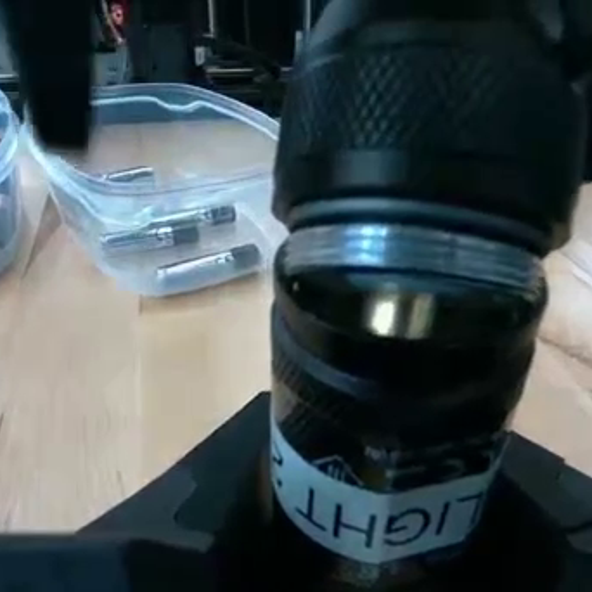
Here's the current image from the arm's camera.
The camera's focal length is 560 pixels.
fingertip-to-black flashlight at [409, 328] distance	0.059 m
